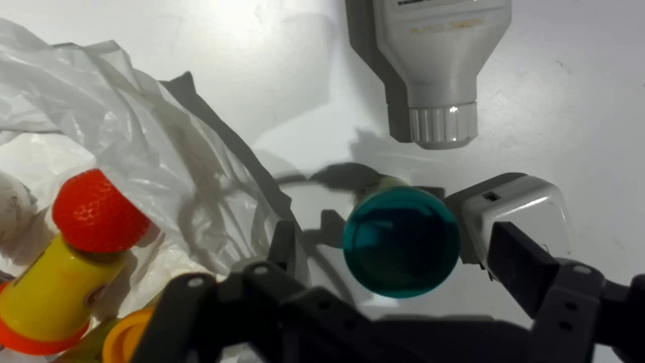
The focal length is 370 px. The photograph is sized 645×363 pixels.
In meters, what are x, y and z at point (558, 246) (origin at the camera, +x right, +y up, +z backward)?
(0.117, -0.031, -0.185)

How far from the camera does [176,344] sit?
85 mm

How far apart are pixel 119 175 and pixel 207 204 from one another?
3.7 cm

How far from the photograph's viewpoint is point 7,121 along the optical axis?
18.5 centimetres

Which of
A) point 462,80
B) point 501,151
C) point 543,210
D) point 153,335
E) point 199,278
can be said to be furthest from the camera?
point 501,151

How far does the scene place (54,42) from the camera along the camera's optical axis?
7.92 inches

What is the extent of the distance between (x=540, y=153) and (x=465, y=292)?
9.3cm

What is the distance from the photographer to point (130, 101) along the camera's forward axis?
15.0cm

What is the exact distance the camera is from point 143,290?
0.757ft

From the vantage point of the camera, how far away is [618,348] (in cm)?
11.5

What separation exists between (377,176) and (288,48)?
0.279 ft

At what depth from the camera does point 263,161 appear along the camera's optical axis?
0.212 m

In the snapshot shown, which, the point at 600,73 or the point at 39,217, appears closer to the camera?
the point at 600,73

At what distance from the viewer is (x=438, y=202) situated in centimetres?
15.5

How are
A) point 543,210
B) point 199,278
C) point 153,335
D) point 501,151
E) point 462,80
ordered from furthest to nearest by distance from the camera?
point 501,151 > point 543,210 > point 462,80 > point 199,278 > point 153,335

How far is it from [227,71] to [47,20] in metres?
0.100

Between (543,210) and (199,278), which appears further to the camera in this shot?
(543,210)

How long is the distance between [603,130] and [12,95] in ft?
0.985

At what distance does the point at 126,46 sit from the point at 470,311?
25.3 centimetres

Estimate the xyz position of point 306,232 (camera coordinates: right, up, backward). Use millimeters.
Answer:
(-11, -29, -222)

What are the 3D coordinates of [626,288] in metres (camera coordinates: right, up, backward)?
(0.093, -0.032, -0.114)

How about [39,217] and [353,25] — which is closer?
[353,25]

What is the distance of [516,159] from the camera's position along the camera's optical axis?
0.204 meters
